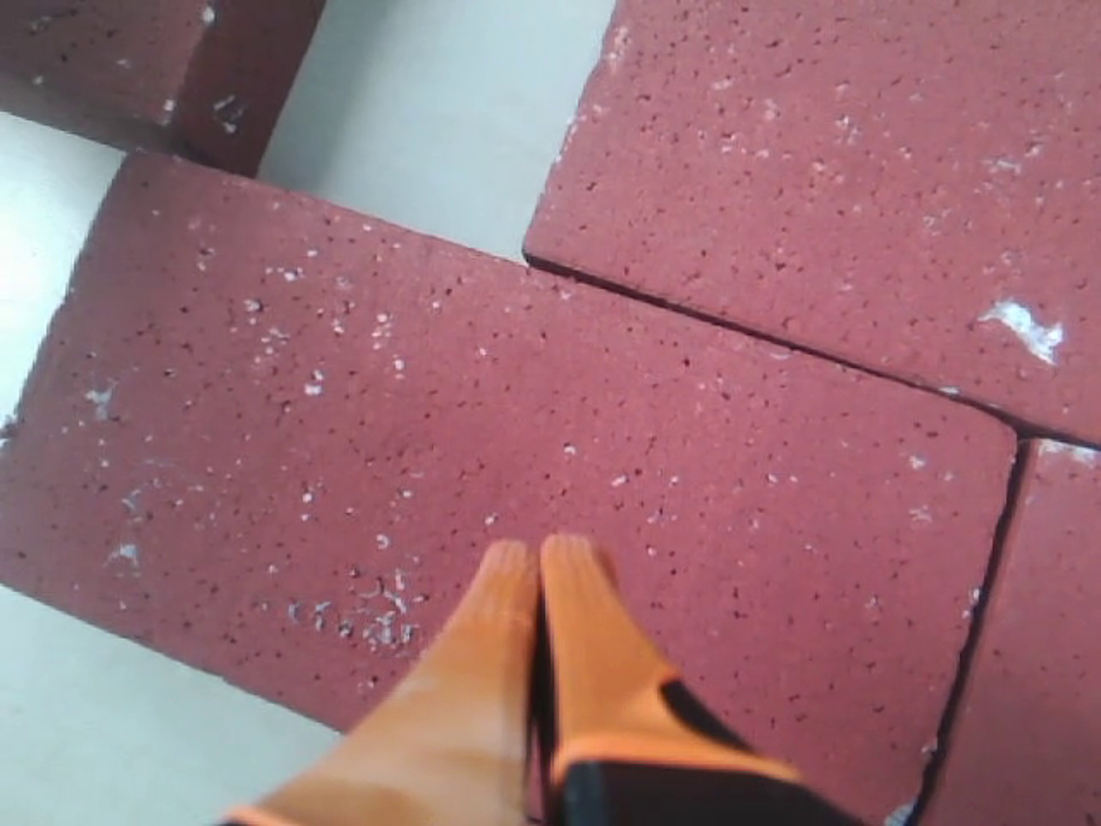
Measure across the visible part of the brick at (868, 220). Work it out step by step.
Physical span ≈ 12.8 cm
Edge pixels: (534, 220), (1088, 220)
Apparent span = 1088 − 534 = 554 px
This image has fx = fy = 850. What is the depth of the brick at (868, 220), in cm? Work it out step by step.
Depth = focal length × physical span ÷ apparent span = 850 × 12.8 ÷ 554 = 19.6 cm
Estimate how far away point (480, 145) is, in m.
0.27
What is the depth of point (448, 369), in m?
0.21
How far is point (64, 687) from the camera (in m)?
0.26
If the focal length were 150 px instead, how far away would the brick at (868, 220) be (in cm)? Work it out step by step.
Depth = focal length × physical span ÷ apparent span = 150 × 12.8 ÷ 554 = 3.5 cm
